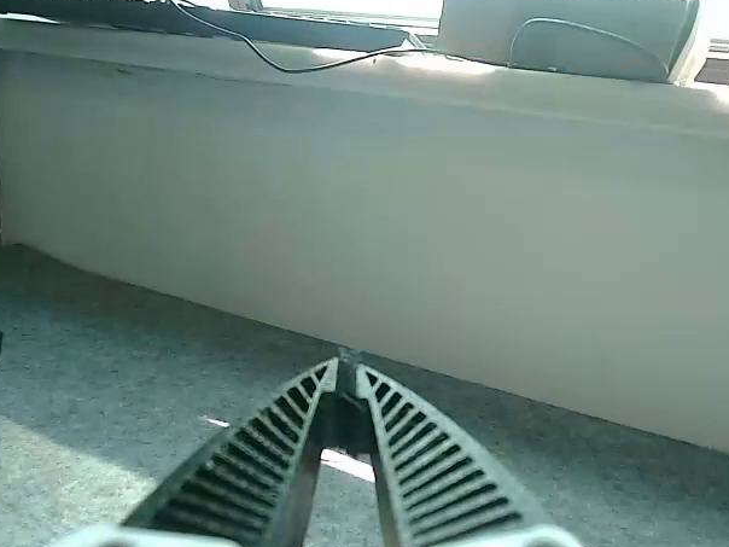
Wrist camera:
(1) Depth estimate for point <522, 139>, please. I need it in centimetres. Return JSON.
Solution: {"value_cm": 42.3}
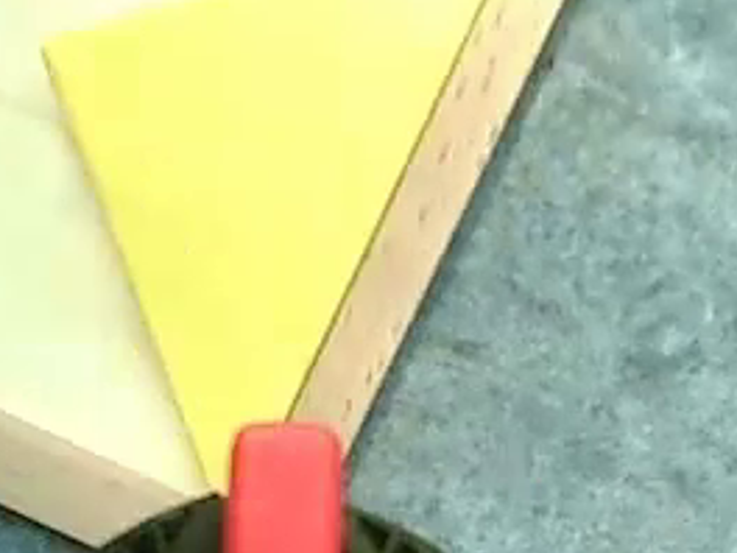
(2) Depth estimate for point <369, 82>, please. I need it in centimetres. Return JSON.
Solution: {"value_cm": 16.4}
